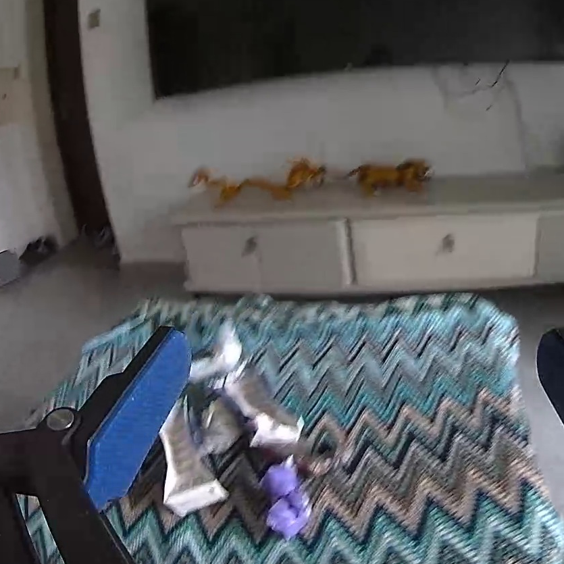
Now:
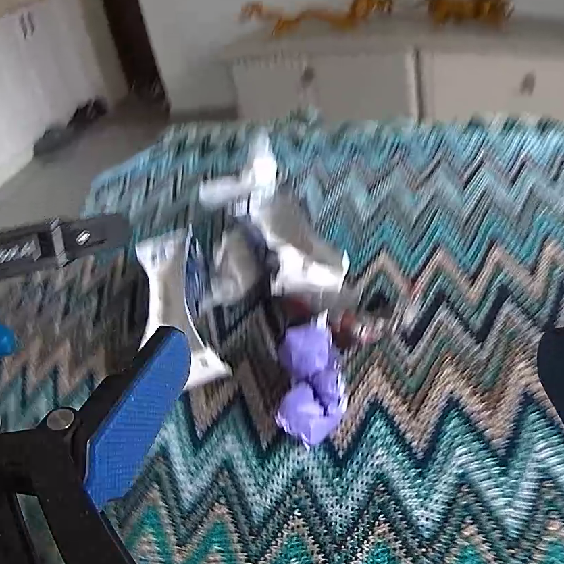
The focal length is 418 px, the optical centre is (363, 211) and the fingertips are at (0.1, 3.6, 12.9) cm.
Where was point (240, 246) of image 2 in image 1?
[223, 413]
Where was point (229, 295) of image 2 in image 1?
[219, 446]
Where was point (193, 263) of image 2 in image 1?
[189, 424]
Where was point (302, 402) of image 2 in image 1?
[281, 510]
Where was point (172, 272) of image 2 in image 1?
[176, 429]
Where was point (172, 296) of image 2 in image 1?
[179, 445]
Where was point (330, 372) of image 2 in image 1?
[298, 492]
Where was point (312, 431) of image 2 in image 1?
[290, 528]
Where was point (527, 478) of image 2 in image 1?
[433, 547]
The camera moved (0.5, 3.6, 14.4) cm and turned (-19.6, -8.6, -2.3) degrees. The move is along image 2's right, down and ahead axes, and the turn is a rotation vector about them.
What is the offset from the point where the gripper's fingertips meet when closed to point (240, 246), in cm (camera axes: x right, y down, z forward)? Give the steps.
Same point in image 1: (223, 413)
Lens distortion: too large to triangulate
Depth ≈ 30.7 cm
Right of the camera ≈ -9.4 cm
Down from the camera ≈ 2.7 cm
From the fingertips = (right, down, depth) - fingertips = (-9.4, 2.7, 30.7) - (0.1, 3.6, 12.9) = (-9.5, -0.9, 17.8) cm
Between the fingers? no
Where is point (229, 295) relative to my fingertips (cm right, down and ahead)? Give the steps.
Same point in image 1: (219, 446)
Lens distortion: too large to triangulate
Depth ≈ 29.4 cm
Right of the camera ≈ -9.9 cm
Down from the camera ≈ 6.2 cm
From the fingertips = (right, down, depth) - fingertips = (-9.9, 6.2, 29.4) - (0.1, 3.6, 12.9) = (-10.0, 2.6, 16.5) cm
Between the fingers? no
